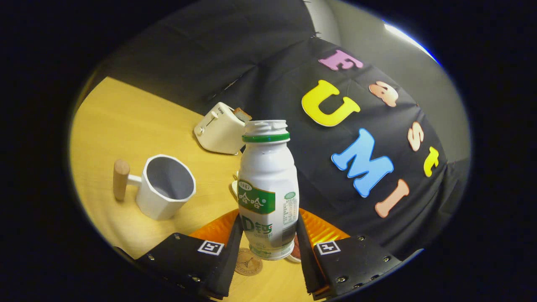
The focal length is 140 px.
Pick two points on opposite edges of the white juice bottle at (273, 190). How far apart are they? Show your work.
Actual size ≈ 5.2 cm
Edges: (236, 190), (298, 190)
Size in the image = 298 - 236 = 62 px
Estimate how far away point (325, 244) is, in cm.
6.8
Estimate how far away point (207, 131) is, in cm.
49.2
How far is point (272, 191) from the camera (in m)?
0.100
